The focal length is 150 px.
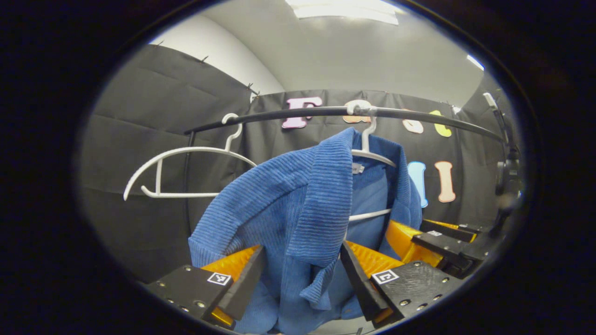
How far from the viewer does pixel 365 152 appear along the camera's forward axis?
0.654 ft

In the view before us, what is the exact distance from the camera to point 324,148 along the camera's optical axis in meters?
0.154

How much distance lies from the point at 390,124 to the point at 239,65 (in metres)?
1.776

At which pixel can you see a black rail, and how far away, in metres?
(409, 114), 0.183 metres

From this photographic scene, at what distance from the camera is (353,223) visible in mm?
208

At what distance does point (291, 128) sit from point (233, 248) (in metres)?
0.998

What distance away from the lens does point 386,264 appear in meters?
0.074

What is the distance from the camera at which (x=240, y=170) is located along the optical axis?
1.012 meters

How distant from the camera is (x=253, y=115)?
27.4cm

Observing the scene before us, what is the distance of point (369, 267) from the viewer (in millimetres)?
78

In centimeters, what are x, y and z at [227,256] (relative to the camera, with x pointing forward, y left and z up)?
(10.9, 6.7, -9.4)

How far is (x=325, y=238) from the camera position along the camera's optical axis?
0.393 feet

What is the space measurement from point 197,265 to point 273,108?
1.261 m

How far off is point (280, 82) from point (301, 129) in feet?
6.727

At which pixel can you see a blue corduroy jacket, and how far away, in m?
(298, 200), 0.140 m

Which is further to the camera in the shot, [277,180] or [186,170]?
[186,170]

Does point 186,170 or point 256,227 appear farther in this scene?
point 186,170

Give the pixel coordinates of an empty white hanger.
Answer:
[186,172]

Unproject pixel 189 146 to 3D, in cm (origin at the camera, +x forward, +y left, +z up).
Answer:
(36.9, 33.3, 8.0)
